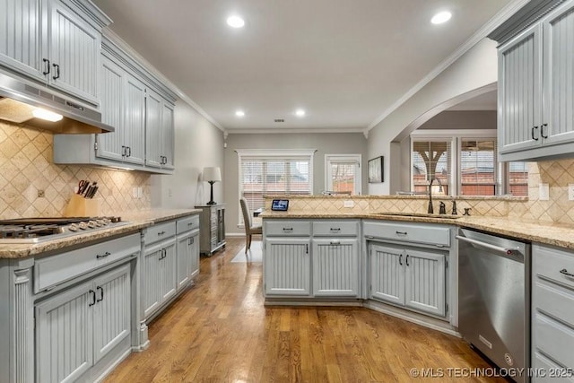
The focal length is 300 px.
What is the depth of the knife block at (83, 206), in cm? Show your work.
Edges: (63, 209), (99, 208)
Real span ≈ 27.6 cm
Span in pixels = sqrt((99 - 63)^2 + (209 - 208)^2) = 36 px
Depth = focal length * real span / span in pixels = 300 * 27.6 / 36 = 230.0 cm
